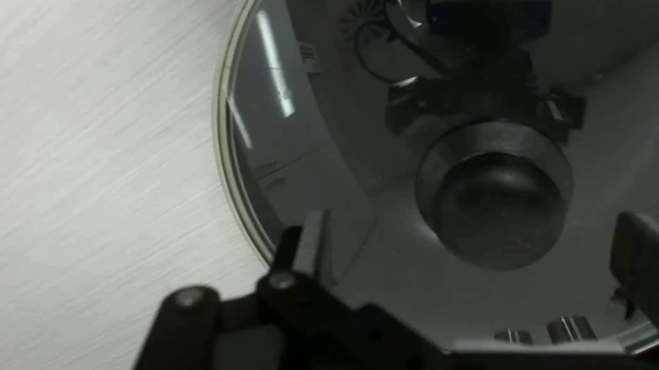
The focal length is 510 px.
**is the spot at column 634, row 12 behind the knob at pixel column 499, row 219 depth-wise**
yes

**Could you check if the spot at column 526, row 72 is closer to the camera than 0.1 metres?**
no

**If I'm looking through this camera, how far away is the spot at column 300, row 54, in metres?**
0.306 metres from the camera.

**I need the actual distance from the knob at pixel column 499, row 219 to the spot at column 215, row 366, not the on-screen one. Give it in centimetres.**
Looks like 11.1 centimetres.

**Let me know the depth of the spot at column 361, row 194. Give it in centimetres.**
Close to 34.9 centimetres.

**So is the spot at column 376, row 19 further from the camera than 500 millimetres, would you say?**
no

